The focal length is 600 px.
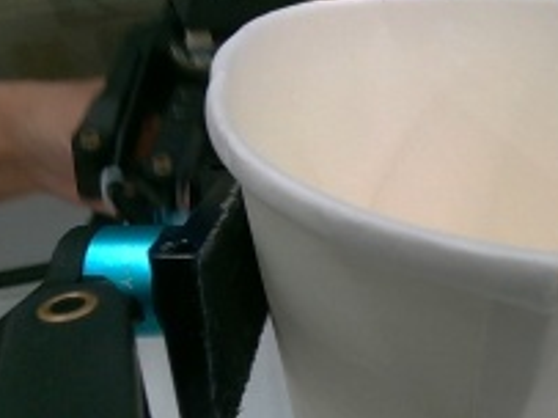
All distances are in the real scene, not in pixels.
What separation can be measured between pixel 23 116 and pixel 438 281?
26.4cm

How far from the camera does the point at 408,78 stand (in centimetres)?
9.3

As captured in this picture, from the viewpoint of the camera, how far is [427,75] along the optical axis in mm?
92

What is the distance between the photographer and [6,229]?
4.684 feet

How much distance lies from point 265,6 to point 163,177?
2.87 inches

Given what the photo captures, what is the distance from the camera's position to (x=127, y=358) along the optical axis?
6.5 centimetres

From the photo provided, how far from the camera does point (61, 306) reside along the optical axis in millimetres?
74

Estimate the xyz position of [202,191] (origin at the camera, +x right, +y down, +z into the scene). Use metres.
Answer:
(-0.020, -0.005, 0.173)

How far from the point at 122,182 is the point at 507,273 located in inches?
5.59

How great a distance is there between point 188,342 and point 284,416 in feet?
0.631

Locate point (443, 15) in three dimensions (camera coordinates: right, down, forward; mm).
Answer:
(26, -30, 90)

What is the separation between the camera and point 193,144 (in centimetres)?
18.6

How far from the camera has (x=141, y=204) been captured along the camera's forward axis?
17.8 centimetres

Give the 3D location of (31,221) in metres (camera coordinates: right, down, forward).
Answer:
(-0.535, 0.029, 1.443)

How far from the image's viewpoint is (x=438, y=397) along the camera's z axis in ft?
0.209

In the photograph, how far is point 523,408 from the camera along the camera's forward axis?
0.063m

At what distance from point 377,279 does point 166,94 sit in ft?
0.531
